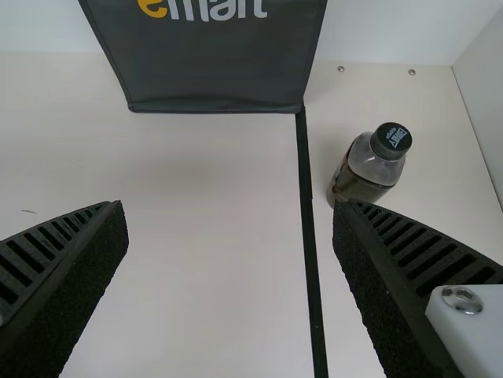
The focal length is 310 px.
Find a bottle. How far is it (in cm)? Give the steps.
Pixel: (369, 166)
Opposite edges: (346, 154), (395, 183)
Span in the image = sqrt((395 - 346)^2 + (183 - 154)^2) = 57 px
Actual span ≈ 6.5 cm
Distance from the camera = focal length * actual span / span in the image = 310 * 6.5 / 57 = 35.4 cm
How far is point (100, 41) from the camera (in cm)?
40.4
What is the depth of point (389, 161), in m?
0.336
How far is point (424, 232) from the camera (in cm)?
8.9
